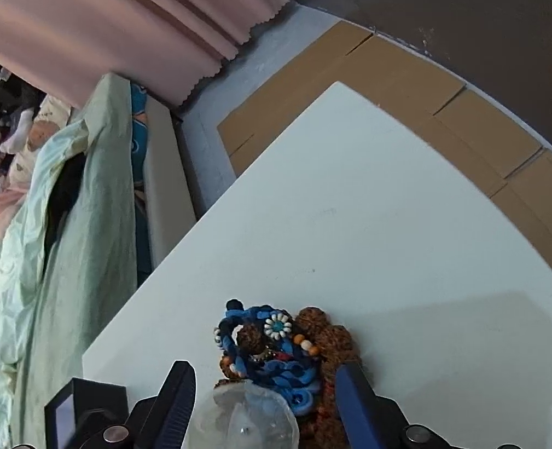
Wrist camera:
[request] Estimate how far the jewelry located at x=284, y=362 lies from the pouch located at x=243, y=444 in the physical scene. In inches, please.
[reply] about 1.9 inches
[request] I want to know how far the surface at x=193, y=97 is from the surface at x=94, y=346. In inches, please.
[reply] about 60.6 inches
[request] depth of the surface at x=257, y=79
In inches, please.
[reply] about 51.2 inches
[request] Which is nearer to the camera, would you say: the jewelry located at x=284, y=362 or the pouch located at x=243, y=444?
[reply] the pouch
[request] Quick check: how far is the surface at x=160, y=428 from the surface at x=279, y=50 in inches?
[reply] about 58.2 inches
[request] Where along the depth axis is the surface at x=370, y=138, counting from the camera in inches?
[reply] about 8.5 inches
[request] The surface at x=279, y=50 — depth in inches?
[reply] about 51.6 inches
